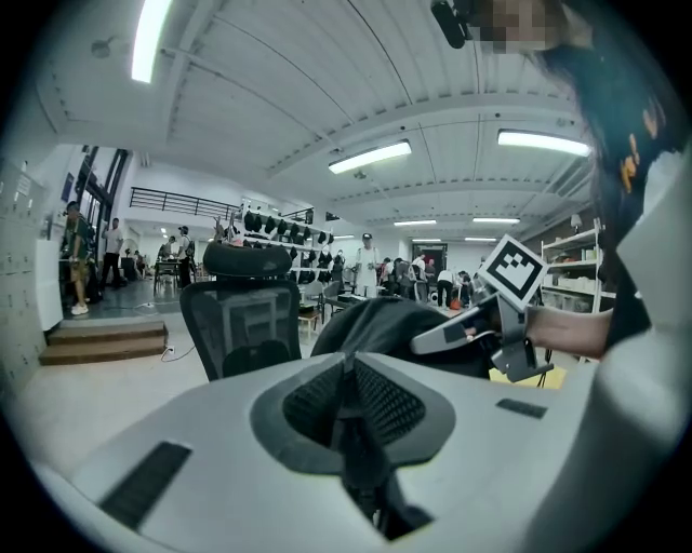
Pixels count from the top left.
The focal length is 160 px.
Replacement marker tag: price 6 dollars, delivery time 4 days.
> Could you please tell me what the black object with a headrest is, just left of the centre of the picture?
A mesh-backed office chair
> Using depth, how far is the chair at pixel (244, 323) from the spot at pixel (373, 323) (centimeters)?
roughly 64 centimeters
> For this image, determine the depth of the spot at pixel (373, 323). Answer in centimeters.
roughly 19 centimeters
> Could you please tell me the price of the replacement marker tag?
The replacement marker tag costs 6 dollars.
> Under 90 centimeters from the camera, the chair at pixel (244, 323)? True or false?
true
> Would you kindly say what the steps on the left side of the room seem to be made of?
The steps appear to be made of brown wood.
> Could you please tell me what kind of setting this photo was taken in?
A large indoor workshop-like room
